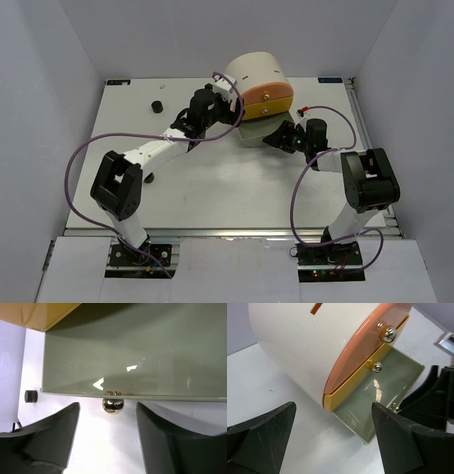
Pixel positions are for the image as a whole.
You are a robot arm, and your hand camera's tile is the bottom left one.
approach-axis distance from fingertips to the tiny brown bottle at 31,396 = 21.0 centimeters
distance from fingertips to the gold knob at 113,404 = 1.2 centimeters
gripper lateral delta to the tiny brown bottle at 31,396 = Left: 28.6 centimeters
